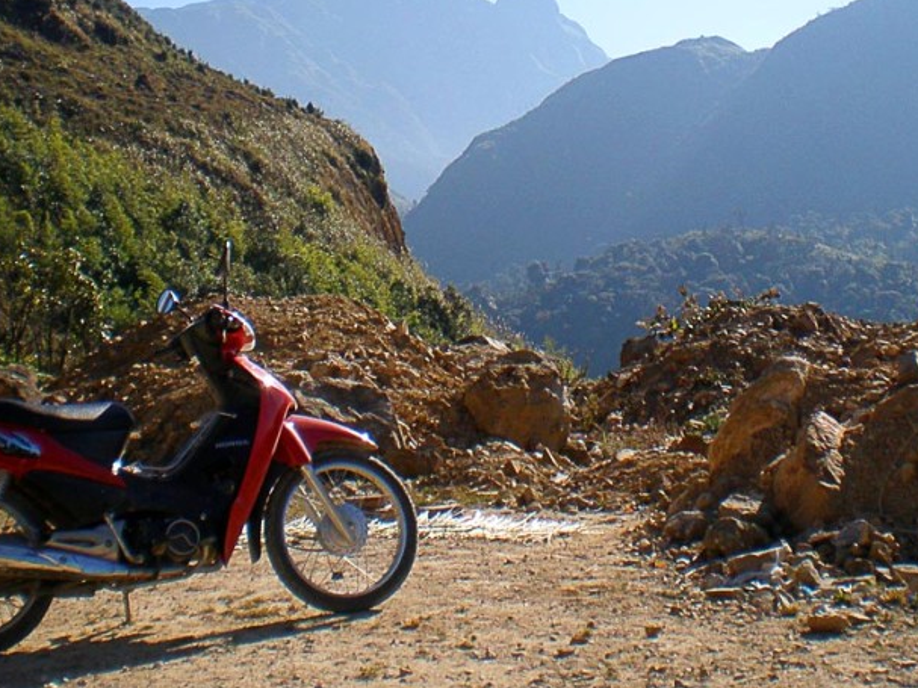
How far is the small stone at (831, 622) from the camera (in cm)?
441.8
